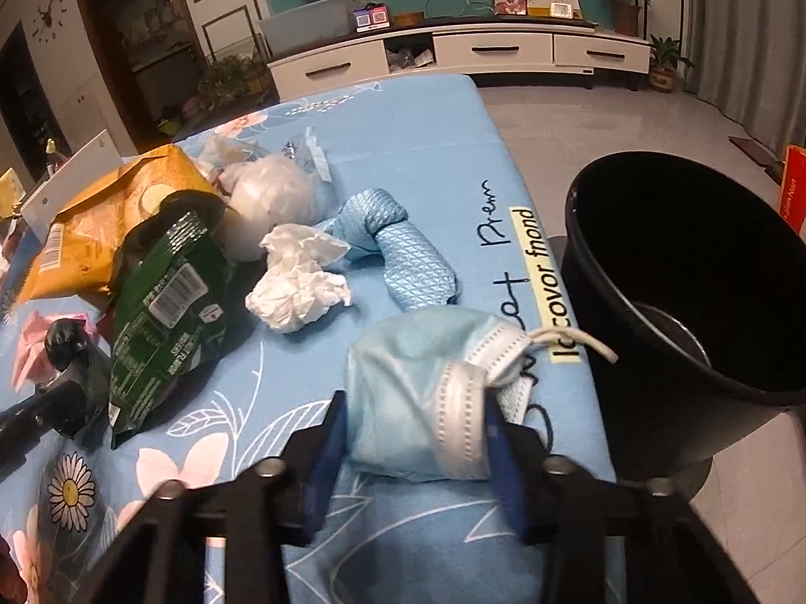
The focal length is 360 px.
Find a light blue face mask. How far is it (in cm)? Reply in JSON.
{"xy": [416, 390], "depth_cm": 10.3}
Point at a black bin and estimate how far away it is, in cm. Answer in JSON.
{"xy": [705, 292], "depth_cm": 27.1}
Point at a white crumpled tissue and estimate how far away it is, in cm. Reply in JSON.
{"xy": [298, 292], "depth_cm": 16.0}
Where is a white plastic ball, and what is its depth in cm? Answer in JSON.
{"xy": [272, 197], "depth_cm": 17.5}
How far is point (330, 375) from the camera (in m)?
0.157
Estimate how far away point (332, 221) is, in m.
0.193
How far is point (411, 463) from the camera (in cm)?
10.5
